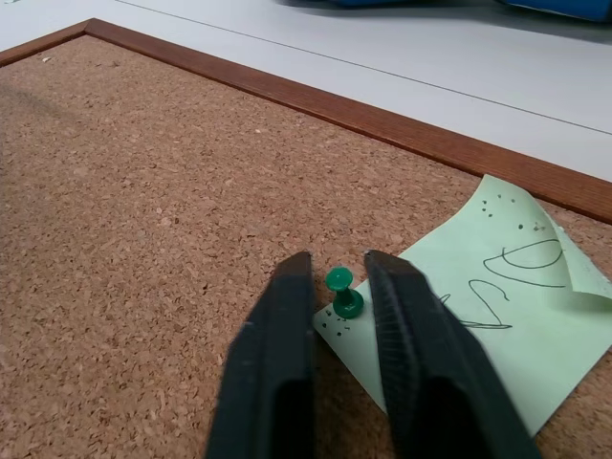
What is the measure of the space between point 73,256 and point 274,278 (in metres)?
0.075

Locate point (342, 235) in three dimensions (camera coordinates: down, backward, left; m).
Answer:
(0.003, -0.117, -0.013)

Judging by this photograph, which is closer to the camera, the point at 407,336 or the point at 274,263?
the point at 407,336

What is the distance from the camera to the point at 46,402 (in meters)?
0.089

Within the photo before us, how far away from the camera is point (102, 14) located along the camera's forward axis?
308 millimetres

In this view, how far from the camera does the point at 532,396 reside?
0.082 m

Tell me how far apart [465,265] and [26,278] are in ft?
0.431

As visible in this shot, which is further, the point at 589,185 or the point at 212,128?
the point at 212,128

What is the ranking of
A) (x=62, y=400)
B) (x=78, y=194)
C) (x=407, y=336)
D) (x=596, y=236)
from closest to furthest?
(x=407, y=336) < (x=62, y=400) < (x=596, y=236) < (x=78, y=194)

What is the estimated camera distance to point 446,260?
0.354 feet

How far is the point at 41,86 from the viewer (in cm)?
20.4

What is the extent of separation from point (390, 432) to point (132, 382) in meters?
0.061

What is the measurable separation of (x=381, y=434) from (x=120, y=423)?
0.191 feet

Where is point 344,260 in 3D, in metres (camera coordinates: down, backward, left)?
(0.010, -0.111, -0.013)

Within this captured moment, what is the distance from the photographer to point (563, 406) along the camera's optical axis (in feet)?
0.264

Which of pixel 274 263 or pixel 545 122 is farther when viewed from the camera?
pixel 545 122

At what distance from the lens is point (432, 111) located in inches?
6.80

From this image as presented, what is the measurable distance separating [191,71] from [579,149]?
18.6cm

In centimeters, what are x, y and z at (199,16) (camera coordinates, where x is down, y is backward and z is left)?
(-15.8, -27.9, 7.5)

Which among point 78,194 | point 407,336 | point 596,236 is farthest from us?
point 78,194

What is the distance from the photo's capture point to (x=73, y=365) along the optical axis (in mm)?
94

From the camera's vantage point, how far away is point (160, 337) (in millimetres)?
98

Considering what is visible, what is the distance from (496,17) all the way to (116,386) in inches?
11.25
